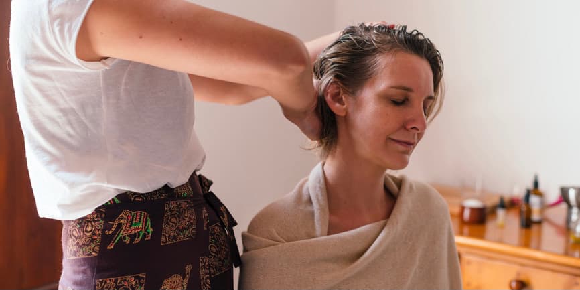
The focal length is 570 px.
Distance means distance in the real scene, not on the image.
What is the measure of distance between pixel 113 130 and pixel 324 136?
22.7 inches

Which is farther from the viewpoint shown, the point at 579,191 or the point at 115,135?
the point at 579,191

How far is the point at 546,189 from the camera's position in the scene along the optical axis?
2480 mm

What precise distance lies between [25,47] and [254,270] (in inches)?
25.5

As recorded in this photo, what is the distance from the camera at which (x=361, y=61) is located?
1.30 m

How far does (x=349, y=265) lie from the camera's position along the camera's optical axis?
1241 millimetres

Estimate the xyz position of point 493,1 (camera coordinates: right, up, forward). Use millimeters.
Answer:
(901, 636, 2527)

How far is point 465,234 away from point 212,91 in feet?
4.08

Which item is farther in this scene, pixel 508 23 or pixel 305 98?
pixel 508 23

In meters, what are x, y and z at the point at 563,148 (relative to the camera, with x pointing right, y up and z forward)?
(1.17, -0.01, 2.43)

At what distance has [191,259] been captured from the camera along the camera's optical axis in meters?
1.00

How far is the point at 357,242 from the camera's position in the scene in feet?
4.15

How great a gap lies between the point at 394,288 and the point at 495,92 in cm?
160

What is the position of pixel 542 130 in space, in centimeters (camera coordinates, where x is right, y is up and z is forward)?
(110, 6, 248)

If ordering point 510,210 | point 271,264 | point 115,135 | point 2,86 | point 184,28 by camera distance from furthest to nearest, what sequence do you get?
point 510,210, point 2,86, point 271,264, point 115,135, point 184,28

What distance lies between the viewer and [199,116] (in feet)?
7.38

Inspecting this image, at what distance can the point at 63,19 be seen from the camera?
76 centimetres

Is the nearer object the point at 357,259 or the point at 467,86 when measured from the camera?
the point at 357,259

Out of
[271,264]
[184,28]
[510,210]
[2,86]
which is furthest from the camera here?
[510,210]

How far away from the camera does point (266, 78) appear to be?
0.86 meters

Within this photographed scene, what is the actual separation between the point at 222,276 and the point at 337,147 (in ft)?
1.47

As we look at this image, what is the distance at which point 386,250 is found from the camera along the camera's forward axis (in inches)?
50.5

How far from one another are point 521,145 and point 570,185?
270 mm
